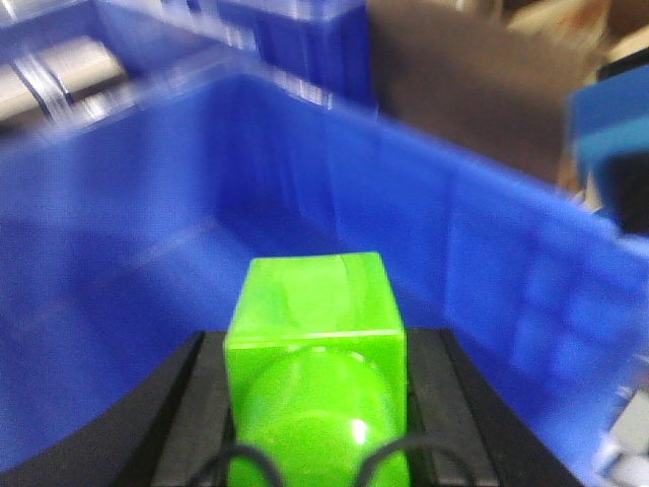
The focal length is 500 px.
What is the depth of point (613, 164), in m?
0.181
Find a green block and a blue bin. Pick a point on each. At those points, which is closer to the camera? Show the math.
Green block: pixel (316, 339), depth ≈ 9.1 cm
Blue bin: pixel (138, 213), depth ≈ 49.9 cm
Compare the depths: 9.1 < 49.9
Answer: green block
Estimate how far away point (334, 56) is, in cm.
59.8
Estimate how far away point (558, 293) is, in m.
0.320
